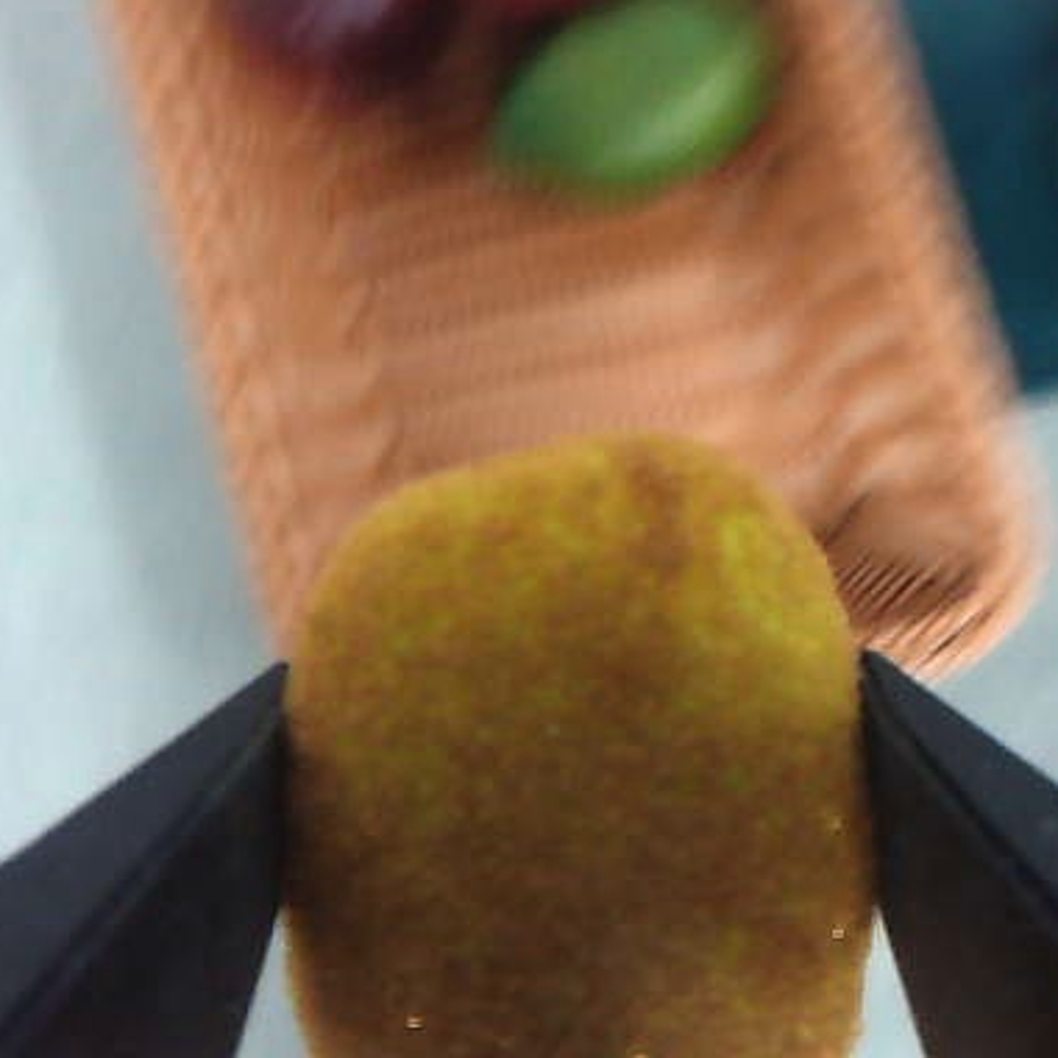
- the oval green fruit at 644,96 grasp width (inches): 2.0
- max dimension of the oval green fruit at 644,96 (inches): 3.2
